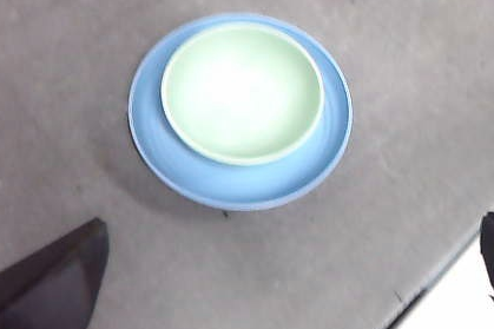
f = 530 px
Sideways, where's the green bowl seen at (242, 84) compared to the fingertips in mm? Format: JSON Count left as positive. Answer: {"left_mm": 54}
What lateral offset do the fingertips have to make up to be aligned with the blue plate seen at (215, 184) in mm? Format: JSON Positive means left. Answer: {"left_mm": 71}
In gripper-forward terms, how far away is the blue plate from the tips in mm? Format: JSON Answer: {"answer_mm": 301}
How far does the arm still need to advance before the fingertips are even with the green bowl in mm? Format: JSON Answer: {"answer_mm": 385}
